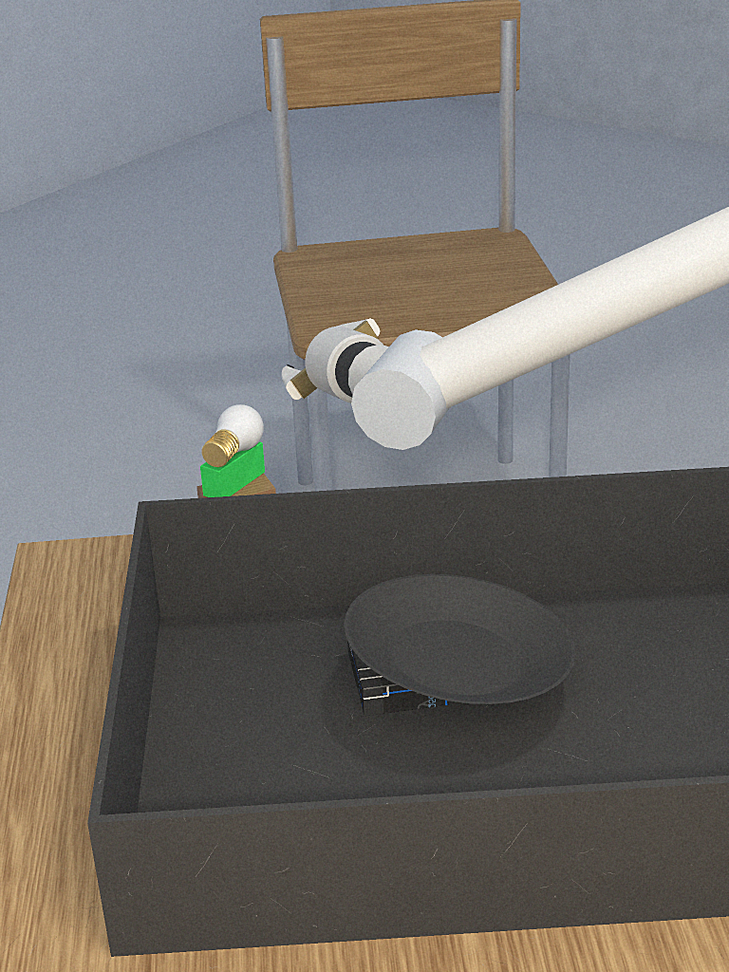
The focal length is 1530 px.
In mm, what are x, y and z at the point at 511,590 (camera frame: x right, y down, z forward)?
(126, 90, 1308)

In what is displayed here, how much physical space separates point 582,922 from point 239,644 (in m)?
0.42

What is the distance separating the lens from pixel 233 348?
336.2 cm

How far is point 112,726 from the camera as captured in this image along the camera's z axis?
41.44 inches

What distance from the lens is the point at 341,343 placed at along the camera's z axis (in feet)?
4.76

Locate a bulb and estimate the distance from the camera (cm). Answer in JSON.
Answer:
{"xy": [233, 435], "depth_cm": 135.2}

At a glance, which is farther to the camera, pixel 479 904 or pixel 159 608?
pixel 159 608

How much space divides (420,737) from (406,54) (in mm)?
1551

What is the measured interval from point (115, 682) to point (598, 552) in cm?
47.3

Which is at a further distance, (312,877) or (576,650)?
(576,650)

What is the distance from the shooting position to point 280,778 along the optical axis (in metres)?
1.17

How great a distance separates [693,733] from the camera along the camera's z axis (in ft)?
3.94

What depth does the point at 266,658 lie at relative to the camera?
4.293 ft

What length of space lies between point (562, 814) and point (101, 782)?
0.30m

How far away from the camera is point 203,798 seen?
1158 mm

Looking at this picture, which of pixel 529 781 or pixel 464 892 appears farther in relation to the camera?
pixel 529 781

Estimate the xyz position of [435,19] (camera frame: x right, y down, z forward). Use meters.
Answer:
(0.114, -0.750, 2.452)

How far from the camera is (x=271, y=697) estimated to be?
49.68 inches
